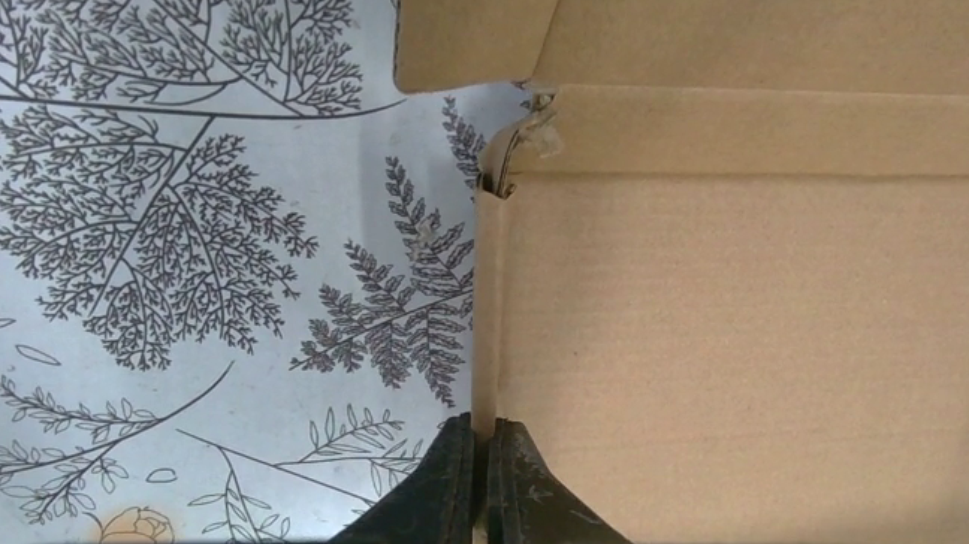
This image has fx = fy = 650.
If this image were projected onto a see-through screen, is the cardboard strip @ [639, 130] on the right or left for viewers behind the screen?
left
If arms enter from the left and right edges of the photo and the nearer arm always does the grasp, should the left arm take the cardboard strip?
no
